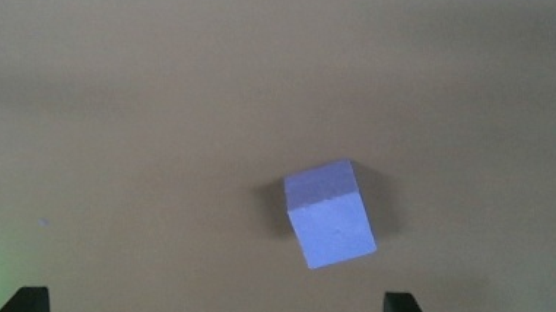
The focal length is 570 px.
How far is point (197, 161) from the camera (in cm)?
50.1
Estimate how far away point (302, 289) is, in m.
0.554
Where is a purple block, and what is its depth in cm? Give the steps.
Location: (327, 213)
Endpoints: (313, 168), (342, 260)
Apparent size = √((342 - 313)² + (260 - 168)²) = 96 px
Real size ≈ 8.0 cm
Distance = focal length · real size / apparent size = 570 · 8.0 / 96 = 47.5 cm
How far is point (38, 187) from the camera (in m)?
0.513
